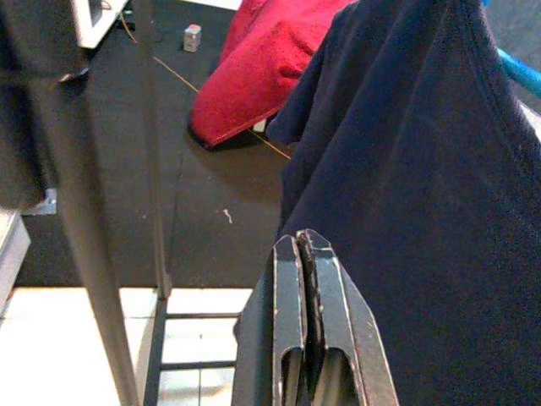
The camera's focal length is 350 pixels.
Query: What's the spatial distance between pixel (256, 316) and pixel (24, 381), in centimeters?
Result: Around 87.5 centimeters.
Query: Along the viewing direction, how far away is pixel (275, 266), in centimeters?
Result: I'd say 8.4 centimeters.
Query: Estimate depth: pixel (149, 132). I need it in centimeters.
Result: It's about 59.1 centimeters away.
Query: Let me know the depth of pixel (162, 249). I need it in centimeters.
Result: It's 75.5 centimeters away.
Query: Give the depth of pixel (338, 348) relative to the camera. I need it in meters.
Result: Close to 0.066 meters.
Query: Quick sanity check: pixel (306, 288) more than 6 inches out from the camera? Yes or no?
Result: No
